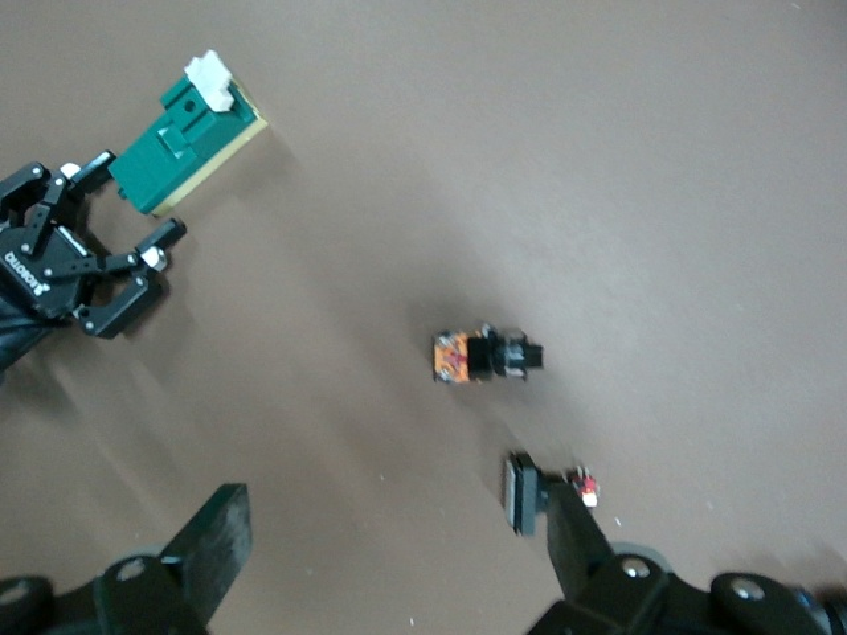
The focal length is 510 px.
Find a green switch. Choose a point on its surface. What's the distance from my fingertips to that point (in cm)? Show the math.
Where the fingertips would meet: at (393, 505), depth ~ 16.4 cm
Green switch: at (209, 118), depth ~ 36.1 cm
Ahead = object depth - fingertip depth = 36.1 - 16.4 = 19.7 cm
Right of the fingertips ~ -14.3 cm
Down from the fingertips ~ -20.3 cm
Straight-line distance = sqrt(ahead**2 + right**2 + down**2) = sqrt(19.7**2 + (-14.3)**2 + (-20.3)**2) = 31.7 cm
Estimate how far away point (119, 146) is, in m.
0.422
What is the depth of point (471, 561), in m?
0.401
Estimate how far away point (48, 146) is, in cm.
43.2
